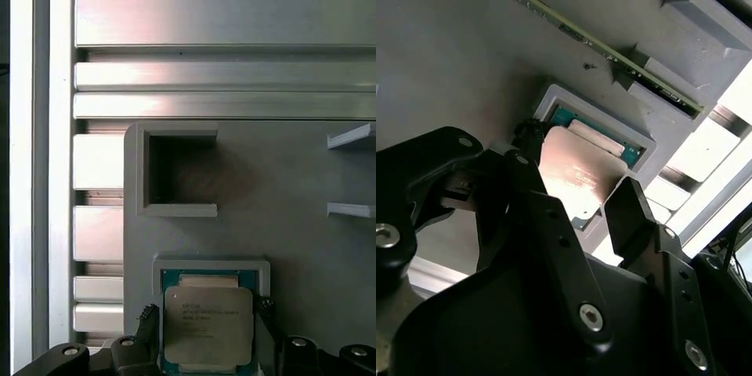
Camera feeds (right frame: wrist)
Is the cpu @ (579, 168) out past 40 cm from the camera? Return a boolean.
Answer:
False
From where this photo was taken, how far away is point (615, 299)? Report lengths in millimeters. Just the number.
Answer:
82
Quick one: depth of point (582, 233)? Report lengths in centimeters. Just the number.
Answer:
17.1
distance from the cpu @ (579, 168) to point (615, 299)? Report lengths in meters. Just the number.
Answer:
0.079
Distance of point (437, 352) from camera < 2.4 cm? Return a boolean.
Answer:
False
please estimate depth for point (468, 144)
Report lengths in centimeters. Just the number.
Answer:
10.9
